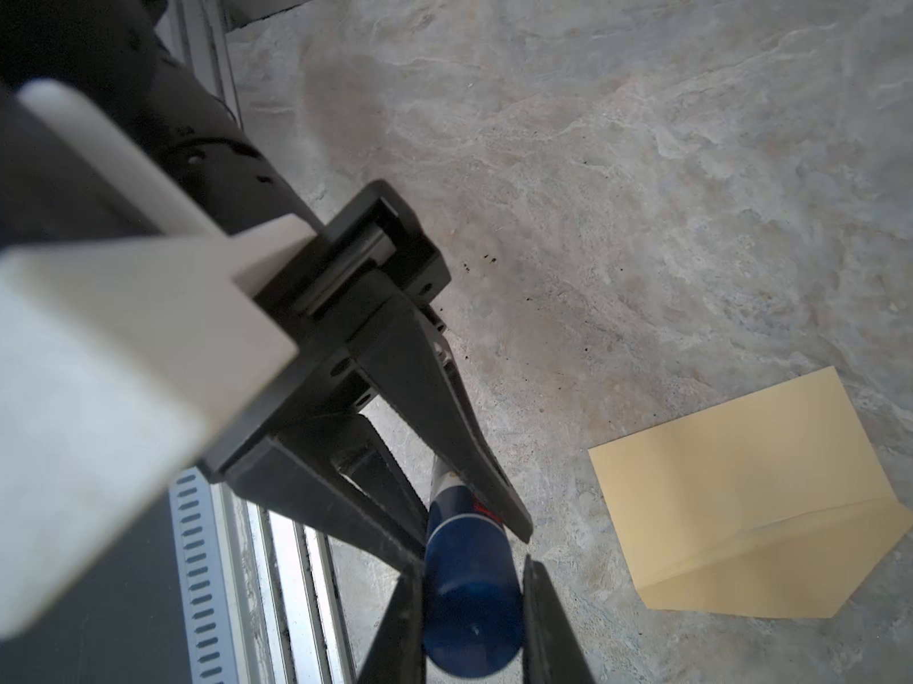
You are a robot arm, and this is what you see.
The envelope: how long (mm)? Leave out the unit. 222
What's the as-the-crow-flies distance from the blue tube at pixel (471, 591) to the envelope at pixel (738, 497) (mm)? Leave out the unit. 326
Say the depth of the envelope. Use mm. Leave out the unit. 321
